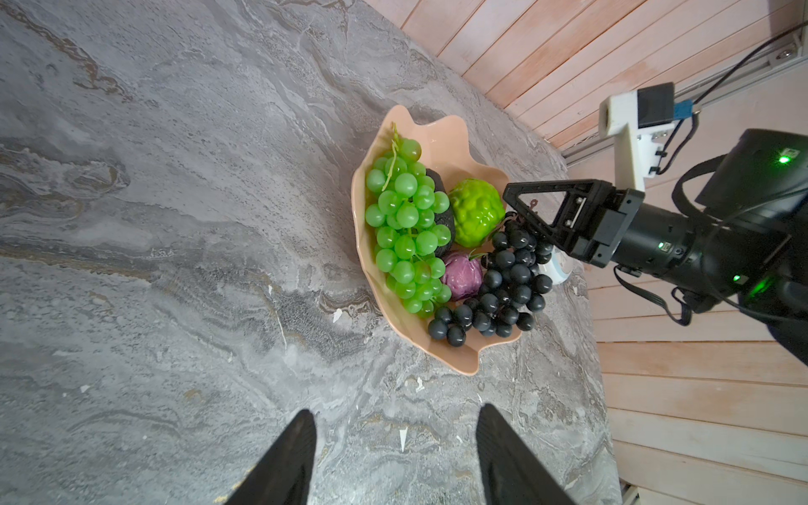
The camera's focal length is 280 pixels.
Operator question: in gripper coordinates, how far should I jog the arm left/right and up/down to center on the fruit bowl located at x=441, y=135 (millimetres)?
right: 48 millimetres, up: 61 millimetres
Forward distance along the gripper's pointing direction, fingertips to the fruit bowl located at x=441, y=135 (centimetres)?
approximately 26.8 centimetres
